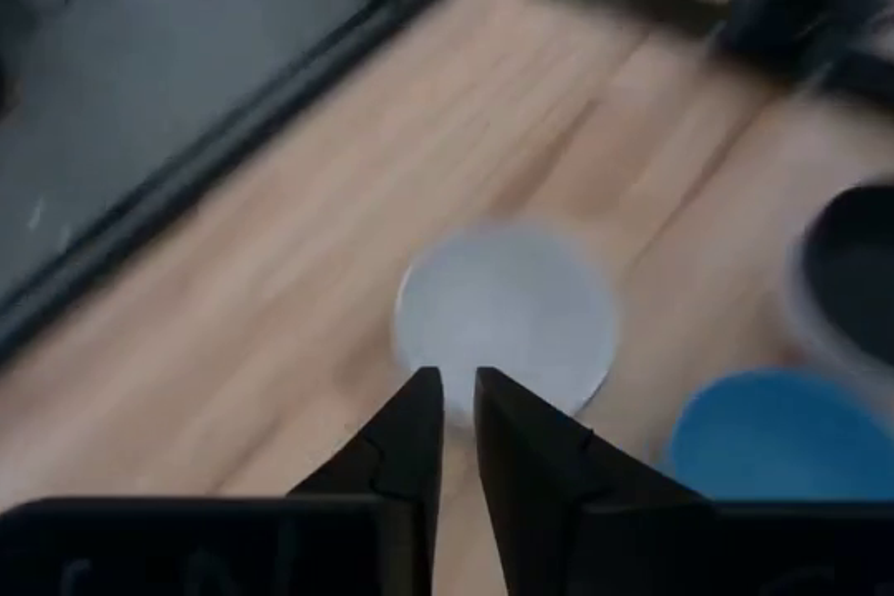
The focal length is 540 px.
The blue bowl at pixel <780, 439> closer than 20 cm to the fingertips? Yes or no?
No
